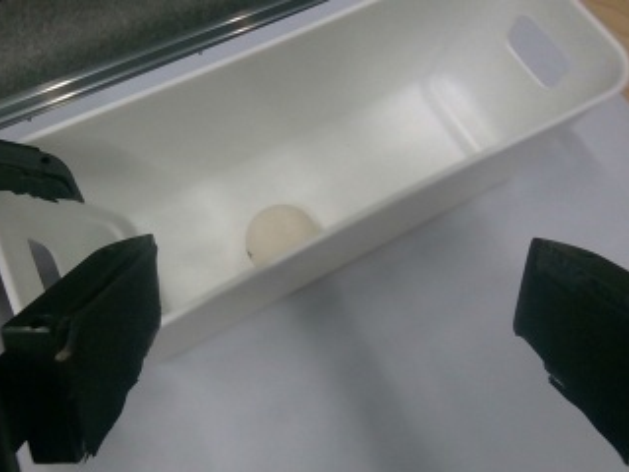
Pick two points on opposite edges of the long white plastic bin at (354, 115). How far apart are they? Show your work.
Real size ~ 27.7 cm
Opposite edges: (4, 275), (607, 36)
Size in the image = sqrt((607 - 4)**2 + (275 - 36)**2) = 649 px
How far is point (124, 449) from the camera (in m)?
0.222
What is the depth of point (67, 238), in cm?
21.6
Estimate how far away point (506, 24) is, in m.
0.238
